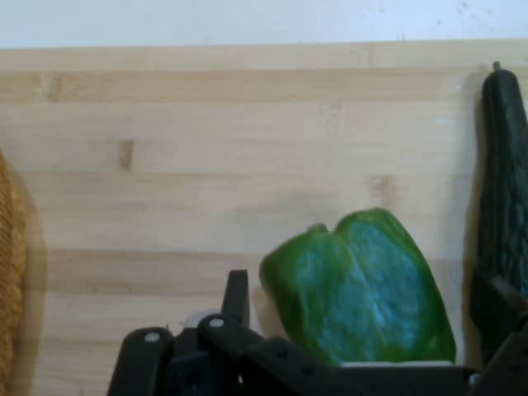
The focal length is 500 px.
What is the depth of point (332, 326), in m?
0.190
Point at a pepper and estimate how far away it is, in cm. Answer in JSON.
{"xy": [352, 290], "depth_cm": 19.4}
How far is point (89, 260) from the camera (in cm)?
28.2
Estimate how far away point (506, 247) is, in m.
0.230
